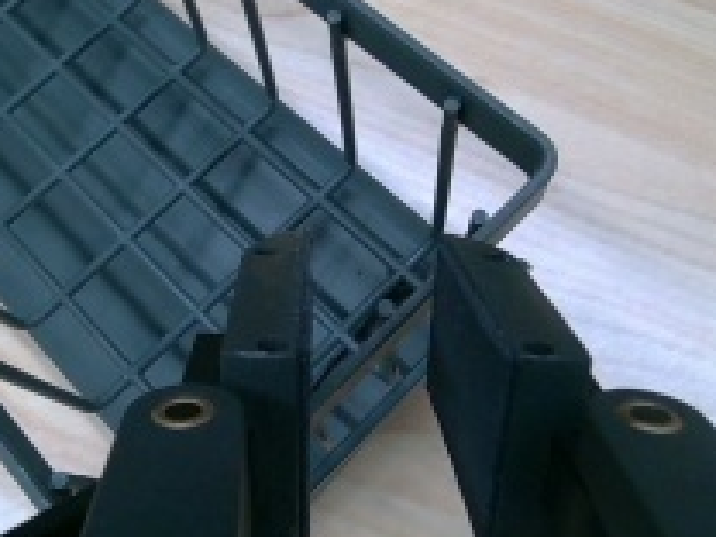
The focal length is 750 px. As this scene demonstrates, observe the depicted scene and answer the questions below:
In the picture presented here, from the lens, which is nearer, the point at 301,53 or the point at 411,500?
the point at 411,500

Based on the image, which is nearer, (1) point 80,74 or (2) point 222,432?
(2) point 222,432

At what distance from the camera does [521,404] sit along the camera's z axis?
0.251 feet

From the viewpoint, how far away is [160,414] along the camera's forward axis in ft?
0.23

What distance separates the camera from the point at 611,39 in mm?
243

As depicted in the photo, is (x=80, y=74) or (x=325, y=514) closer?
(x=325, y=514)

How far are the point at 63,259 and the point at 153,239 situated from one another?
0.094 feet

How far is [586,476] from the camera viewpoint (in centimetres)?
7.3

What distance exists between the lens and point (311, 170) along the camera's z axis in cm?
23.1

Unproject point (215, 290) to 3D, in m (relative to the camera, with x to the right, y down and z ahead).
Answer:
(-0.040, 0.006, 0.209)

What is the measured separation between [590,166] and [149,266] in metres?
0.13

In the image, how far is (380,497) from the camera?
0.20 m

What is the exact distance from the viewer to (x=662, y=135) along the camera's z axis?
0.753 ft

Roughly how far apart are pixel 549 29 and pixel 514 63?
0.057 feet

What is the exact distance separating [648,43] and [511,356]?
199 millimetres

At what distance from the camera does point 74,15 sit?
0.25 m

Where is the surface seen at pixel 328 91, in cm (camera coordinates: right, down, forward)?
(-1.0, -5.7, 24.1)
